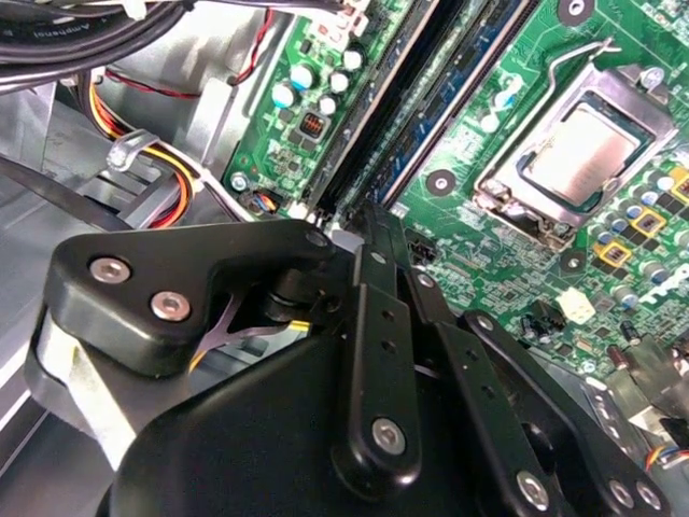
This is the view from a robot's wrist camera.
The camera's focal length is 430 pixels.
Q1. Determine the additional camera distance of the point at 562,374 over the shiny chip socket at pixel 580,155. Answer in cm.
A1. 7

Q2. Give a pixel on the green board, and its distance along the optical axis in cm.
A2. 537,259, 20 centimeters

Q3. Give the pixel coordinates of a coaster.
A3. No coaster in this image.

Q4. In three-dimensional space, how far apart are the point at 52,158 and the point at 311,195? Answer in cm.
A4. 9

